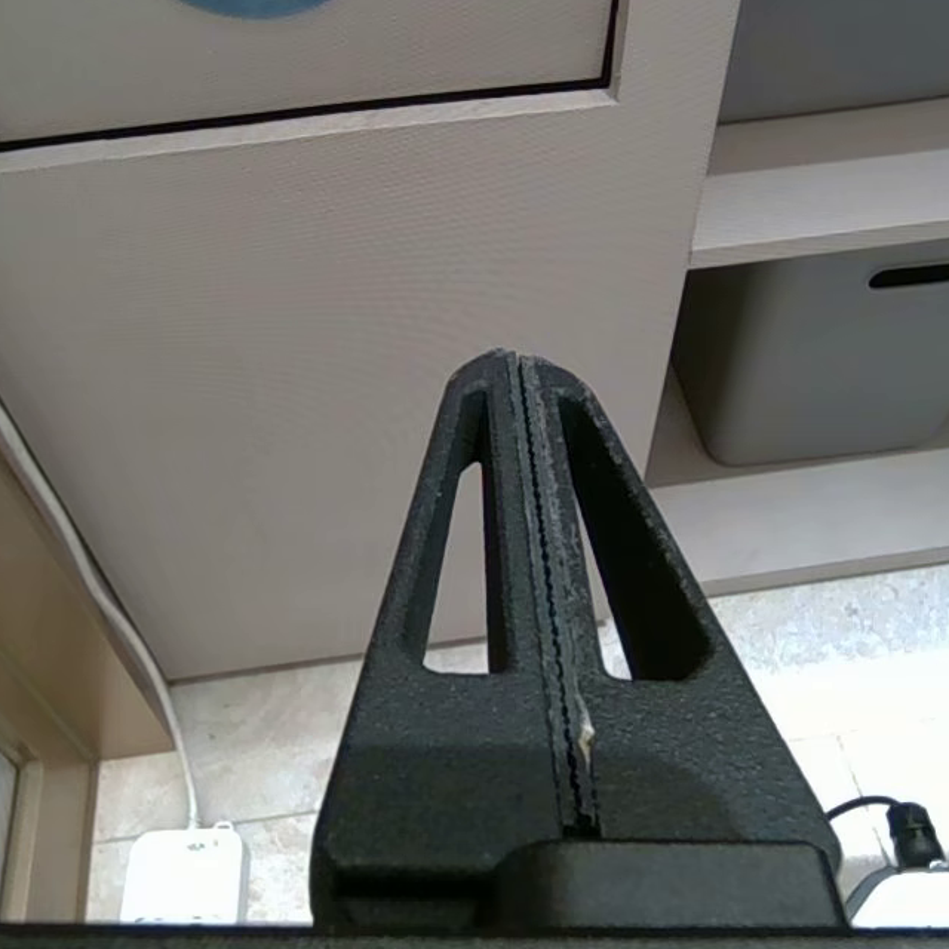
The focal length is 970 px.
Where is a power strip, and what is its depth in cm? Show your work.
Location: (184, 887)
Edges: (126, 873), (246, 875)
Span in pixels = sqrt((246 - 126)^2 + (875 - 873)^2) = 120 px
Actual span ≈ 10.0 cm
Distance = focal length * actual span / span in pixels = 970 * 10.0 / 120 = 80.8 cm
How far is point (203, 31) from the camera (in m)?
0.44
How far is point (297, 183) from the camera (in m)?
0.49
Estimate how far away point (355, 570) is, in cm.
78.0
